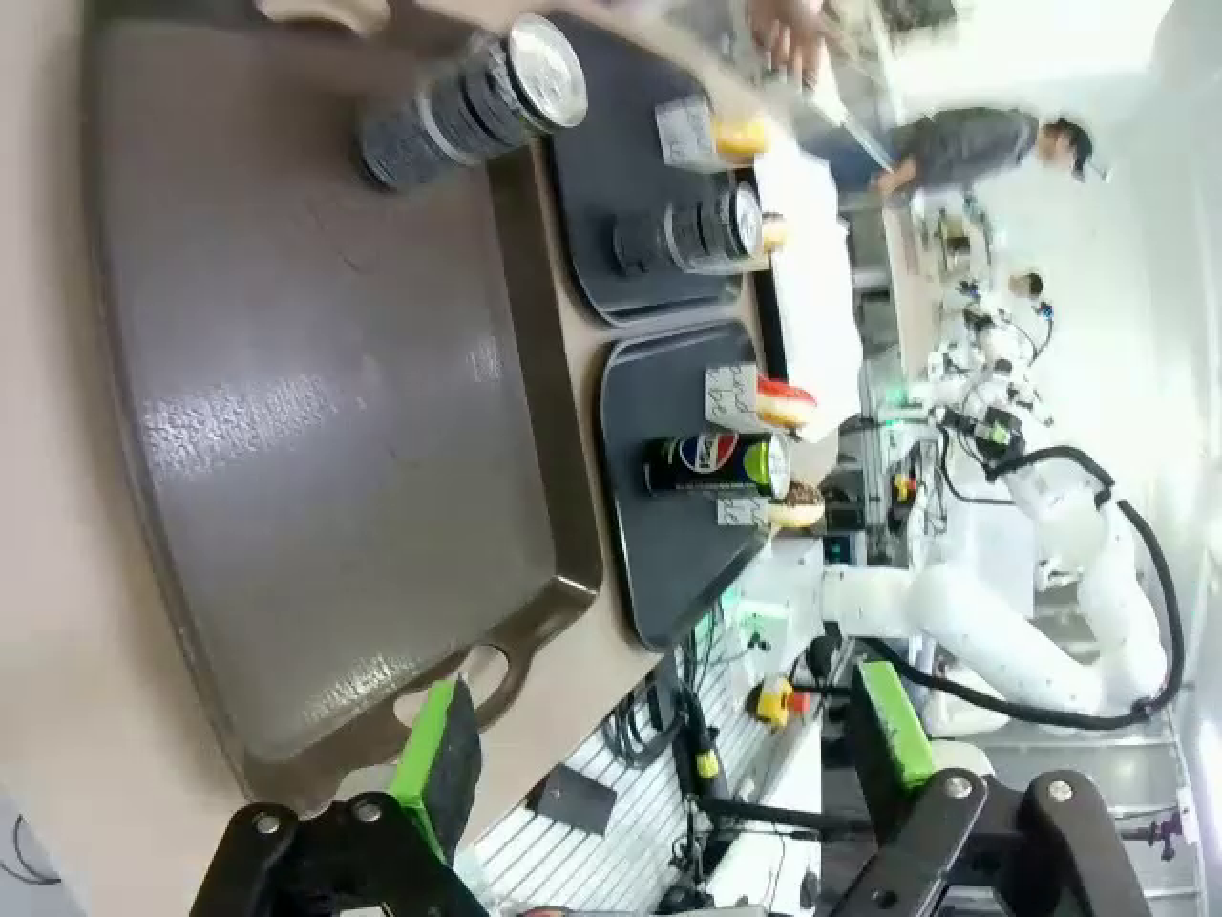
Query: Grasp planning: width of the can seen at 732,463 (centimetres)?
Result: 4.5
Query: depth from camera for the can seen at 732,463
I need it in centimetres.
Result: 52.3
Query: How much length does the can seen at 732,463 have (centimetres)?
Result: 11.9
